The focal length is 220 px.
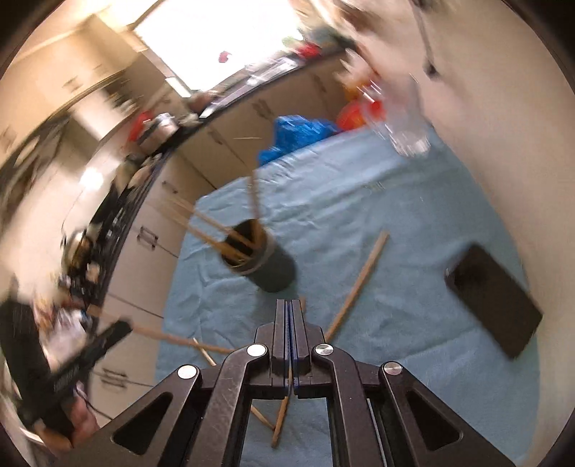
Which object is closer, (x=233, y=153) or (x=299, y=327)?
(x=299, y=327)

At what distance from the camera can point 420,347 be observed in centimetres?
20.8

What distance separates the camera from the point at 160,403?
0.163 feet

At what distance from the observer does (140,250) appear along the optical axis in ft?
3.34

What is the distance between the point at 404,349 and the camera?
218 mm

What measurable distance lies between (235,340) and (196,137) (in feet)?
4.85

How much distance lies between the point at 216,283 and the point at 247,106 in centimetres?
123.0

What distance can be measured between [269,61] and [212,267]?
167.3cm

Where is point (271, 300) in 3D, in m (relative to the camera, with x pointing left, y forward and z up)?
(0.019, 0.351, -0.085)

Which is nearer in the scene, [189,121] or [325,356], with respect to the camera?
[325,356]

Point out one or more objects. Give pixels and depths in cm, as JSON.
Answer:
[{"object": "cup", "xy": [268, 268], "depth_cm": 30.5}, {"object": "cloth", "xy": [359, 201], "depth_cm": 36.2}, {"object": "loose chopstick", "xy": [359, 284], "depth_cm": 29.1}]

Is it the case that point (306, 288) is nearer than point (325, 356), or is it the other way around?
point (325, 356)

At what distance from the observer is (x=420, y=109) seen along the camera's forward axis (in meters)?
0.28

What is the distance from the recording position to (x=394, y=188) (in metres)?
0.34

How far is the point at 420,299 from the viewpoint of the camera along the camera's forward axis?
238 mm

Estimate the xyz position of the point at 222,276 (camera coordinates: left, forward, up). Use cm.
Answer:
(12.4, 43.6, -5.8)

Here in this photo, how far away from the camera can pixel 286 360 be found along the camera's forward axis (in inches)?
3.00

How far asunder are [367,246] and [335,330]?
131 mm
